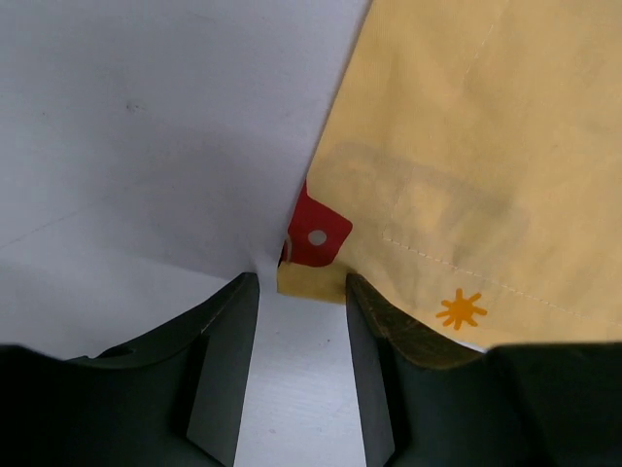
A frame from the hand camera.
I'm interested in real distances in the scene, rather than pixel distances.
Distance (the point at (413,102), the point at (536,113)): 1.5 in
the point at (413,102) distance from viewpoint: 4.6 in
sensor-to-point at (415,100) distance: 4.6 in
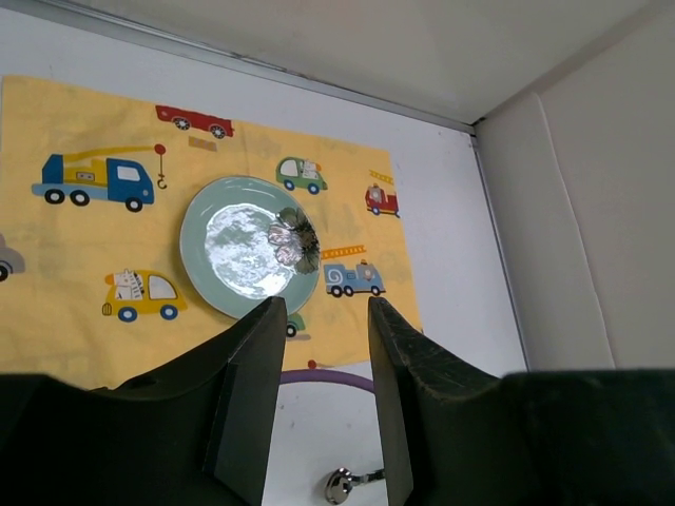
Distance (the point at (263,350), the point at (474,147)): 38.0 in
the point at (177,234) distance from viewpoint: 19.8 in
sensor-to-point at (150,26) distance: 21.8 in
